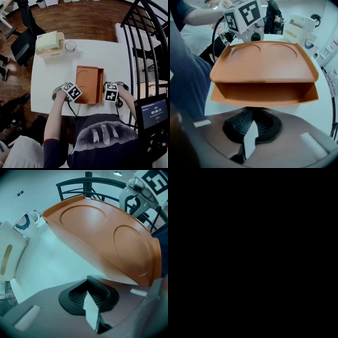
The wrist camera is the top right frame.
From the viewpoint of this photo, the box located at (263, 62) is 96 mm away.
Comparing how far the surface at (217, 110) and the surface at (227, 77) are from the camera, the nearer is the surface at (227, 77).
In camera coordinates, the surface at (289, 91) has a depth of 122 mm.
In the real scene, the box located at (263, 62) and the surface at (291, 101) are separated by 125 mm, point to point.
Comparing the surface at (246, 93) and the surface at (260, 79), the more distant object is the surface at (246, 93).
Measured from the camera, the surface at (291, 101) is 112 mm away.
